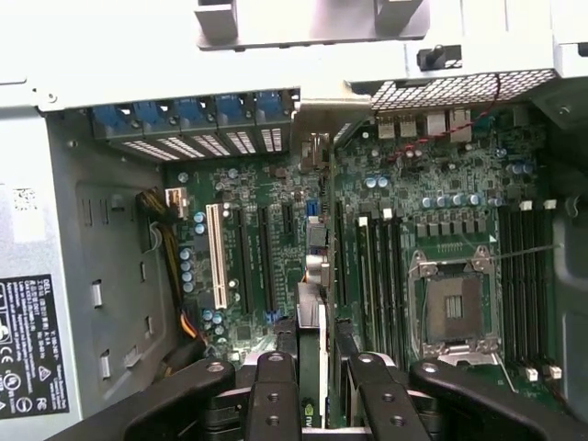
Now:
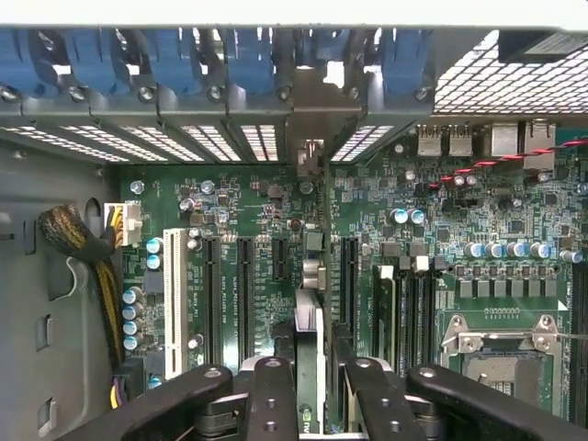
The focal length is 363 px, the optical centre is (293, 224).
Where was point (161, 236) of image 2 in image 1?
[203, 210]
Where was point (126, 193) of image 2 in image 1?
[174, 182]
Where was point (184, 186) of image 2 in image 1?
[216, 173]
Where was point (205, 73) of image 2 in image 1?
[242, 103]
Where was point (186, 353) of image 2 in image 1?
[228, 292]
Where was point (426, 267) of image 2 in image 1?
[390, 216]
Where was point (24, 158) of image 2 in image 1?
[126, 160]
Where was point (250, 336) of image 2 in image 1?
[271, 277]
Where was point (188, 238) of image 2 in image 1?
[223, 210]
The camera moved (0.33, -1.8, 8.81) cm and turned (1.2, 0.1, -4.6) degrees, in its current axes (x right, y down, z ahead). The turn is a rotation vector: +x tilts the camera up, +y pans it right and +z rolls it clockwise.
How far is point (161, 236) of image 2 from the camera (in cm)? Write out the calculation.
In image 1: (203, 210)
Lens distortion: small
Without the rotation = (203, 210) rotated by (-1.2, -0.1, 4.6) degrees = (204, 210)
Shift in x = 204 − 161 = 43 px
Pixels from centre = 204 − 293 = -89 px
Depth = (focal length × move right − pixels from centre × move ahead) / shift = (363 × 0.33 − (-89) × 8.81) / 43 = (119.79 − (-784.09)) / 43 = 903.88 / 43 = 21.0 cm
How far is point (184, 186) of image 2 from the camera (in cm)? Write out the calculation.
In image 1: (216, 173)
Lens distortion: small
Without the rotation = (216, 173) rotated by (-1.2, -0.1, 4.6) degrees = (220, 175)
Shift in x = 220 − 184 = 36 px
Pixels from centre = 220 − 293 = -73 px
Depth = (focal length × move right − pixels from centre × move ahead) / shift = (363 × 0.33 − (-73) × 8.81) / 36 = (119.79 − (-643.13)) / 36 = 762.92 / 36 = 21.2 cm
